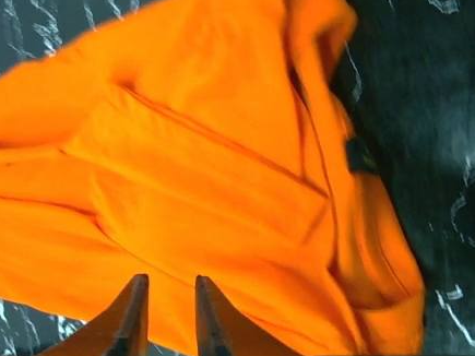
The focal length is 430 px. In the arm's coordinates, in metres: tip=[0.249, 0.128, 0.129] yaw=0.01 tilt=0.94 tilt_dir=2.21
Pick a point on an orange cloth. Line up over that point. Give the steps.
Orange cloth: pixel (161, 150)
Where the gripper would land: (294, 239)
Error right in the image ≈ -0.090 m
Error up in the image ≈ 0.049 m
Image right, in the arm's axes = (cos(yaw), sin(yaw)) = (cos(0.01), sin(0.01)) = (1.000, 0.010)
Image up, in the arm's axes = (-sin(yaw), cos(yaw)) = (-0.010, 1.000)
Move = error right × image right + error up × image up = -0.090 × (1.000, 0.010) + 0.049 × (-0.010, 1.000) = (-0.090, 0.048) m
Target = tip + move = (0.249, 0.128) + (-0.090, 0.048) = (0.159, 0.176) m
Length of the move = √((-0.090)² + 0.048²) = 0.102 m
Lined up already (within 0.02 m)? 0.102 ≥ 0.02, so no
